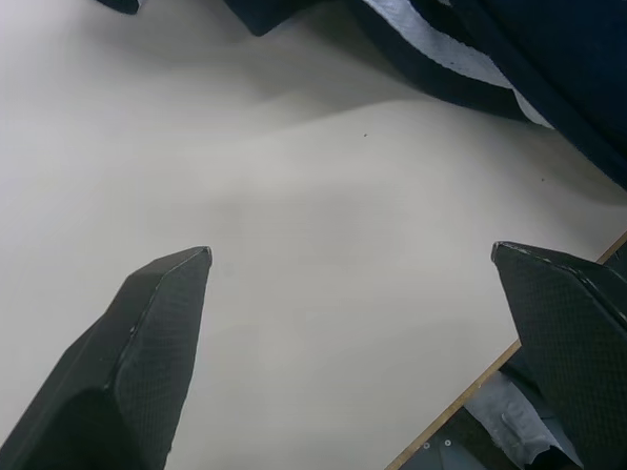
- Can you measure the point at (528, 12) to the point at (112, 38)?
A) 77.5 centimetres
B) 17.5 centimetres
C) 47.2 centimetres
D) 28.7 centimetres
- B)
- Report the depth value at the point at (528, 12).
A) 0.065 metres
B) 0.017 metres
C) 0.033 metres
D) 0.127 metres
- D)
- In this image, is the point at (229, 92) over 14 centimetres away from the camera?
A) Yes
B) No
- A)
